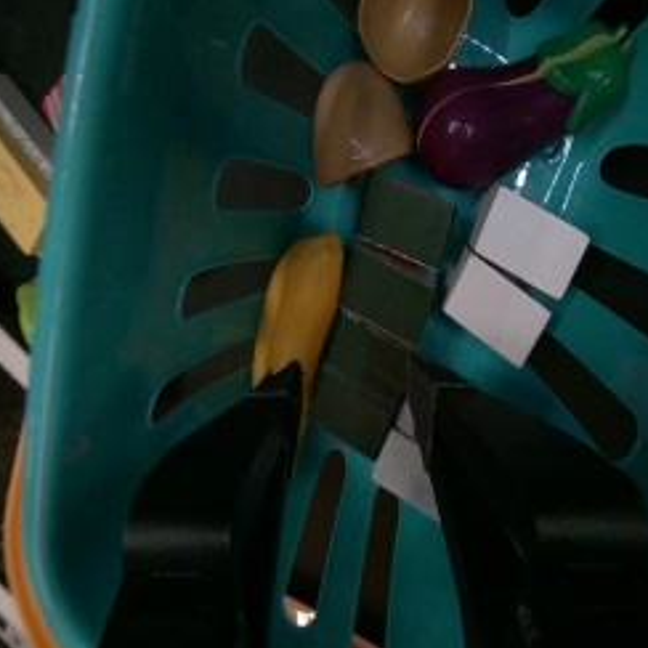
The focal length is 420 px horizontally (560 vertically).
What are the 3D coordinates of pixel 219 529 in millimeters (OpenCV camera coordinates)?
(-18, 27, 71)

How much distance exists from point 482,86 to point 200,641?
16.6cm

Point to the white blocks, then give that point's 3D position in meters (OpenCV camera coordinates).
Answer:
(524, 269), at (0.081, -0.017, 0.169)

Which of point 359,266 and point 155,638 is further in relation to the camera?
point 359,266

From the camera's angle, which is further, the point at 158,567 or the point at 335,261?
the point at 335,261

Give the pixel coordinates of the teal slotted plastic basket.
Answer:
(139,282)

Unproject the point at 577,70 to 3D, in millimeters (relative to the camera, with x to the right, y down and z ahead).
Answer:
(96, -72, 159)

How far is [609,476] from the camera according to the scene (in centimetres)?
7.3

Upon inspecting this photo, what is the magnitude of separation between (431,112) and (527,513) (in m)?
0.13

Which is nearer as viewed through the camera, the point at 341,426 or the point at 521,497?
the point at 521,497

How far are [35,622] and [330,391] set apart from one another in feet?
0.42

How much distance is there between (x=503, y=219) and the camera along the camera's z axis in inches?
6.59

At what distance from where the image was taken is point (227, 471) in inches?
3.26

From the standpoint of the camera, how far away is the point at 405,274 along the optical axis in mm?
179

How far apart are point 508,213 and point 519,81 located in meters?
0.04

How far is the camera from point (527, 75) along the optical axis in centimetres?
16.3

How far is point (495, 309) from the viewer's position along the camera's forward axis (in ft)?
0.57

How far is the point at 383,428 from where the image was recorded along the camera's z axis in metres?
0.20

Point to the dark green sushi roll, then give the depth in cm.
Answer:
(381, 309), 18.6 cm

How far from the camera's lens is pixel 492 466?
3.19 inches
